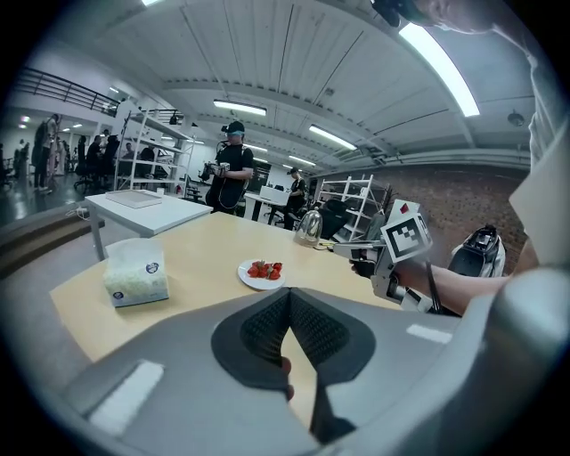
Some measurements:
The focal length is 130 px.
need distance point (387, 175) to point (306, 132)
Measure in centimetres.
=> About 250.3 cm.
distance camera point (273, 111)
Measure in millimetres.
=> Close to 2673 mm.
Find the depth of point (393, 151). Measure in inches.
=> The depth is 97.6 in.
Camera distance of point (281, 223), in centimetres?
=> Its depth is about 392.0 cm.
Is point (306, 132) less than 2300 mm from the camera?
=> No
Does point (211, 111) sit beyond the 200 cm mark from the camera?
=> Yes
